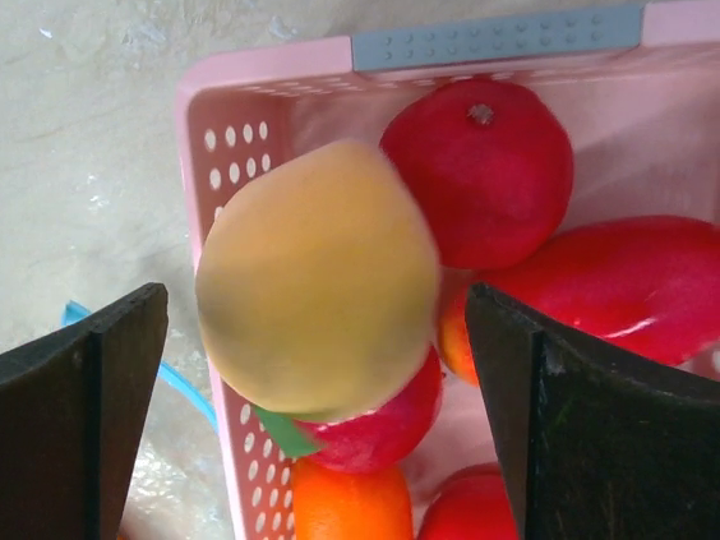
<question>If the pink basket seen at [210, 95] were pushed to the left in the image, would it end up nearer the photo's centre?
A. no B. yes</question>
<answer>A</answer>
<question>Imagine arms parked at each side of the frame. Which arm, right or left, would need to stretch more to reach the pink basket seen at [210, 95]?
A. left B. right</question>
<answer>B</answer>
